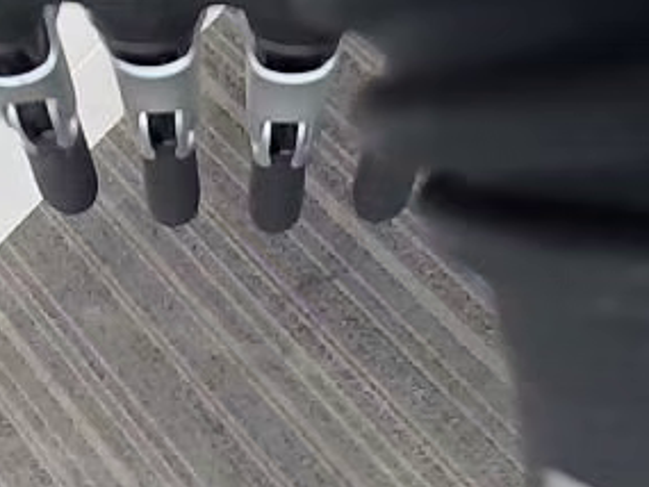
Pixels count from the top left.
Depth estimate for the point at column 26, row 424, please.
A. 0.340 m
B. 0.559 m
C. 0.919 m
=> B
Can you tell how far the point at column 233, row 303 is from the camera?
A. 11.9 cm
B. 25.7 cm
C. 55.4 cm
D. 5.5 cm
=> C
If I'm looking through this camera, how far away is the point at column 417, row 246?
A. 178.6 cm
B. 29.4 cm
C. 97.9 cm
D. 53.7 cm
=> D
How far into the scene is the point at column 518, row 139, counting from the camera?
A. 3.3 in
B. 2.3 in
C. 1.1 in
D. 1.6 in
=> B
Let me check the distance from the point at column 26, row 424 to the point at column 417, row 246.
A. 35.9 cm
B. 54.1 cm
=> A
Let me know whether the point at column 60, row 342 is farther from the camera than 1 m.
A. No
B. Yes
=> A
